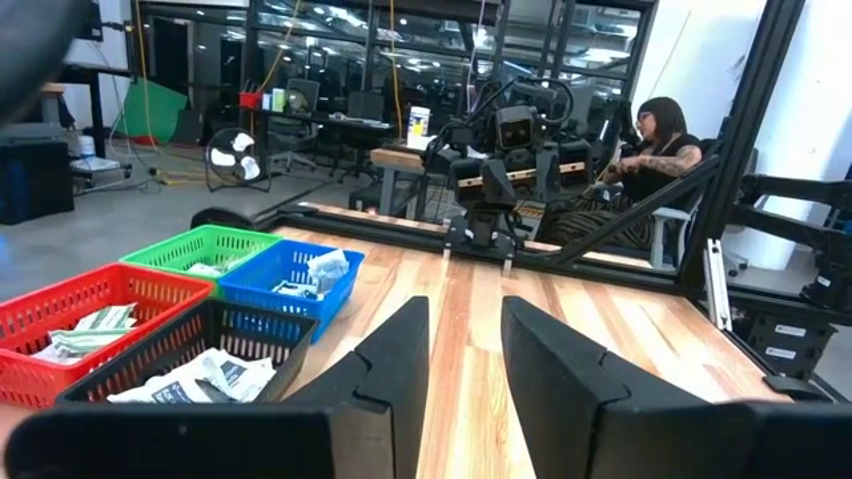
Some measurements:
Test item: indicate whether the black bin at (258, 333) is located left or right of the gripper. left
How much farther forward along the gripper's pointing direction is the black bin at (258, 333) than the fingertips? 24.3cm
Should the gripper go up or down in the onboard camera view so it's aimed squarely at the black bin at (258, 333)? down
